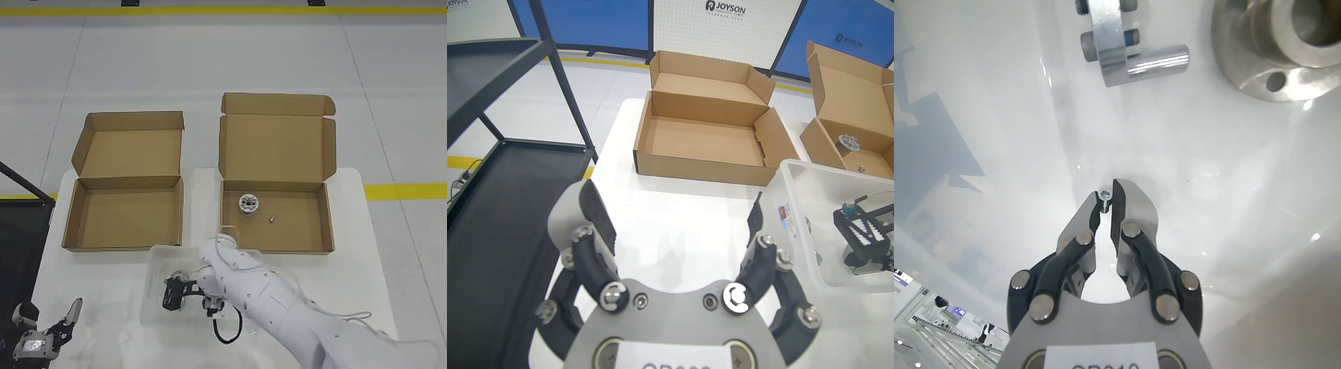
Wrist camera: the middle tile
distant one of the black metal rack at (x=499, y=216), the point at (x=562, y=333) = the black metal rack at (x=499, y=216)
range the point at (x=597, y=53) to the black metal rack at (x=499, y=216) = 209 cm
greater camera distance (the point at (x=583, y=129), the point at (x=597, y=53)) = the point at (x=597, y=53)
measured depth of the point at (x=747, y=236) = 29 cm
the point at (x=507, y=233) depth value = 42 cm
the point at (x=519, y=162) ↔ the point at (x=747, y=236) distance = 75 cm
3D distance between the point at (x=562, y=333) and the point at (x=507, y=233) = 53 cm
